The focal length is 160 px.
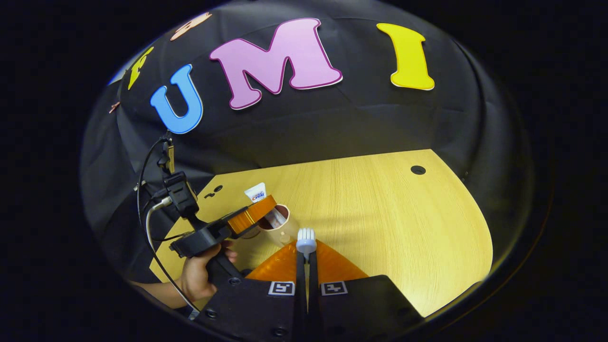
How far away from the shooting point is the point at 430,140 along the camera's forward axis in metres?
0.39

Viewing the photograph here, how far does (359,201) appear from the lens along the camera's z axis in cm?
36.4

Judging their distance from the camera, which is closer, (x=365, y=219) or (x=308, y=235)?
(x=308, y=235)

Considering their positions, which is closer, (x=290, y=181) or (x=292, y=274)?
(x=292, y=274)

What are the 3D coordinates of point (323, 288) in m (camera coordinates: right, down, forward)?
(0.010, 0.071, 0.062)

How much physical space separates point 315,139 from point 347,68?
282 mm

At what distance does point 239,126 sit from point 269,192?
0.28 m

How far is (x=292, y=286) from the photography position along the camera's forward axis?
63 mm

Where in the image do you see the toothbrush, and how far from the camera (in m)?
(306,241), 0.118 m

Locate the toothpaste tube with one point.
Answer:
[256,193]

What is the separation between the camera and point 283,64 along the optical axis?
30.5cm

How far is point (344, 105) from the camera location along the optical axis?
0.38 metres

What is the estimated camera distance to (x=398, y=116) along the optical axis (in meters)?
0.37

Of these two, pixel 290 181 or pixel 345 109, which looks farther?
pixel 290 181

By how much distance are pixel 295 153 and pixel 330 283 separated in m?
0.52

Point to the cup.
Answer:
[280, 225]

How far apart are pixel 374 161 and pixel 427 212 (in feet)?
0.90

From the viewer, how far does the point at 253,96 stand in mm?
383

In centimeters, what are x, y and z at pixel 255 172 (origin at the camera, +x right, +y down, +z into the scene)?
(-22.6, -1.7, 68.1)

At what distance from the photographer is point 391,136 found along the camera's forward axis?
17.02 inches

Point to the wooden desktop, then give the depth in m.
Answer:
(379,213), 0.311 m
